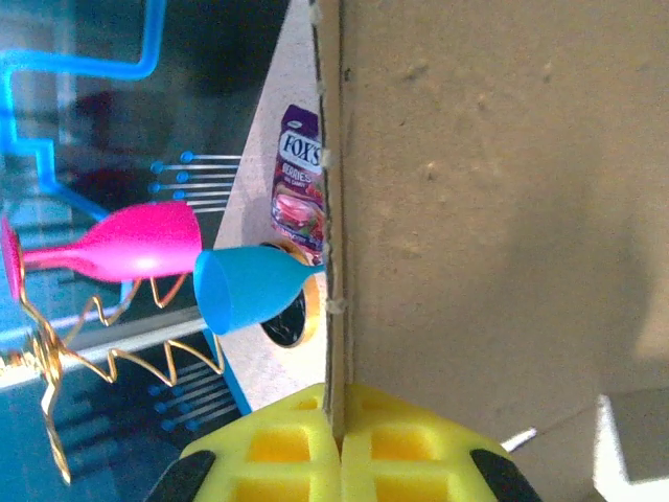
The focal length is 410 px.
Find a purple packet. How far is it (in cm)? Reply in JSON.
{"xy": [298, 182], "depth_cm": 47.3}
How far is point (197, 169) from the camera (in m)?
0.608
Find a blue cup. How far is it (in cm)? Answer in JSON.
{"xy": [256, 294], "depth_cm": 37.3}
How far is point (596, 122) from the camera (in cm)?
14.2
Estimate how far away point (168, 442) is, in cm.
73.4
